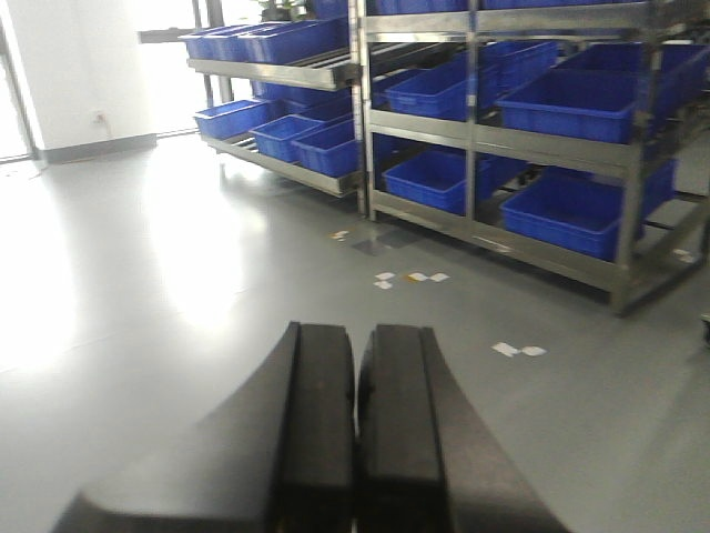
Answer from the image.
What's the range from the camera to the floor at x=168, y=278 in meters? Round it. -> Somewhere near 2.3 m.
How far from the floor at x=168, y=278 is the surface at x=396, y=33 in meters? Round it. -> 1.3 m
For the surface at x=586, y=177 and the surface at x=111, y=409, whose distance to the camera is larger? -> It's the surface at x=586, y=177.
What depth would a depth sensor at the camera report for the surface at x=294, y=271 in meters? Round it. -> Its depth is about 2.2 m.
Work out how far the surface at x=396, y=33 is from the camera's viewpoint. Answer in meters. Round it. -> 2.1 m from the camera.
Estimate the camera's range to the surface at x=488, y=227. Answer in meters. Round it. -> About 2.1 m from the camera.
